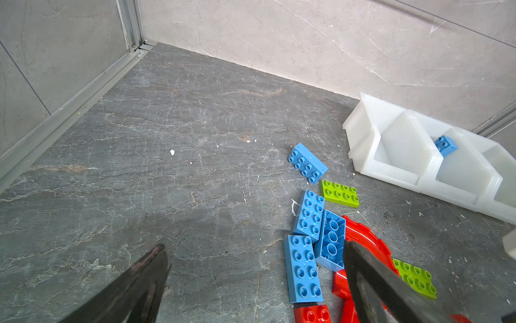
Q1. To place a caption next to the lime green studded plastic brick near x=341, y=194 outside the gap between the lime green studded plastic brick near x=341, y=194 and the gripper, should it sit to the left or right of the lime green studded plastic brick near x=341, y=194? Format: JSON
A1. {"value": "right"}

Q2. Would someone who claims the lime green studded plastic brick near x=341, y=194 lies left of the image centre be mistaken? Format: JSON
A2. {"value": "yes"}

Q3. Plotting raw top-origin pixel (x, y) centers on a standard y-up chart, which point sits nearer the chart's bottom, the blue brick near x=305, y=292 or the lime green studded plastic brick near x=341, y=194? Format: JSON
A3. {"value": "the lime green studded plastic brick"}

